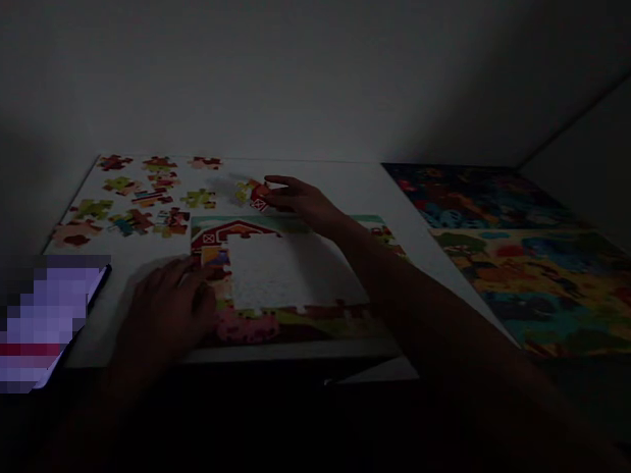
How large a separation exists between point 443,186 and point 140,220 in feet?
1.920

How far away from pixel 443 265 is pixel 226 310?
324 millimetres

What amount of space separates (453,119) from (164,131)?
624 millimetres

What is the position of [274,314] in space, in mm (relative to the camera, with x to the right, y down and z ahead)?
(-51, 117, 397)

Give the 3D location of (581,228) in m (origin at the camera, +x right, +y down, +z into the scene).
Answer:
(0.473, -0.034, 0.717)

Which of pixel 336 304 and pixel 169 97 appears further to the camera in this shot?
pixel 169 97

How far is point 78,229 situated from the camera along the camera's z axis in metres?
0.397

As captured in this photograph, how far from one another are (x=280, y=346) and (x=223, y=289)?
101 millimetres

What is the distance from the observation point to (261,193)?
1.561ft

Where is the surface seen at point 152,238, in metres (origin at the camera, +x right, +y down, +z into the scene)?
(-0.229, 0.006, 0.421)

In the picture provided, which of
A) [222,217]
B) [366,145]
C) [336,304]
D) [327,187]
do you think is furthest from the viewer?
[366,145]

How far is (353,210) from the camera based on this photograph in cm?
58.3

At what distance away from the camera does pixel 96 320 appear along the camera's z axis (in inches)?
12.93

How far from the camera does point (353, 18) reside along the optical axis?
23.47 inches

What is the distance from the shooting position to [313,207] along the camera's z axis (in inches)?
17.18

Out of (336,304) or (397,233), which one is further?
(397,233)

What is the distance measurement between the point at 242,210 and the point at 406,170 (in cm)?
39.7

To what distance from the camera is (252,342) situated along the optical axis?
36.8cm

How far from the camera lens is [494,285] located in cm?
53.2

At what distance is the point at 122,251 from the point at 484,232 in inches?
22.78

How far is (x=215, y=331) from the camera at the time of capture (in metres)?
0.361

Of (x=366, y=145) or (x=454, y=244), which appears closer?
(x=454, y=244)

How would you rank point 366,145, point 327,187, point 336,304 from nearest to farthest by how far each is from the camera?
point 336,304, point 327,187, point 366,145
